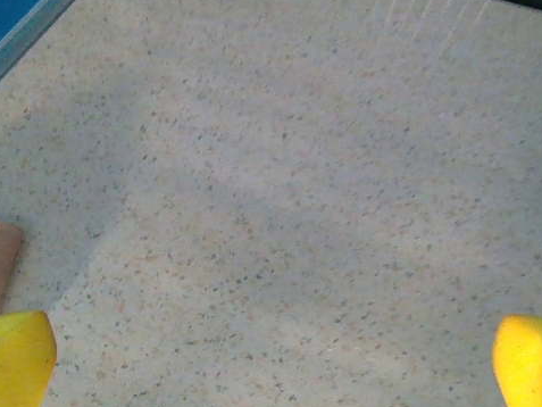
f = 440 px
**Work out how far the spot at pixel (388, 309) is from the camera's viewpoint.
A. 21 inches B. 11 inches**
B

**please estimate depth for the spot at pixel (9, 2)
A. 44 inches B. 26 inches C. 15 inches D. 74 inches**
C

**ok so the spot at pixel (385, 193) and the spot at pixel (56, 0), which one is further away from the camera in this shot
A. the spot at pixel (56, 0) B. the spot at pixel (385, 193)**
A

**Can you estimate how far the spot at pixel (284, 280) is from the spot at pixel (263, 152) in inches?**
4 inches

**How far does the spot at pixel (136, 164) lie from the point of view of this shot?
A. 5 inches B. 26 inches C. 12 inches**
C

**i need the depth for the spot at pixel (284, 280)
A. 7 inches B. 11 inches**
B

